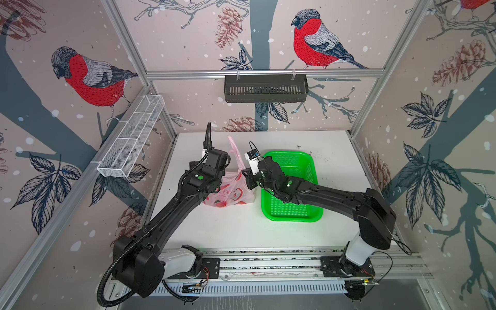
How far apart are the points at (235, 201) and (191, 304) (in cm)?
39.7
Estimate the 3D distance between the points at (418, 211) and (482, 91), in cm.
48.1
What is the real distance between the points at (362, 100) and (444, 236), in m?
0.743
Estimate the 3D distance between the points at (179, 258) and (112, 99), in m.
0.676
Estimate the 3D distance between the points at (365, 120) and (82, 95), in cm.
138.9
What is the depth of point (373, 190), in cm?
48.4
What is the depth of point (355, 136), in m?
1.279
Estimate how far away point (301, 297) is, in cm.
69.0
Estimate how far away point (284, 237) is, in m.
0.833
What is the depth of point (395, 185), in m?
0.897
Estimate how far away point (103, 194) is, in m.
0.713
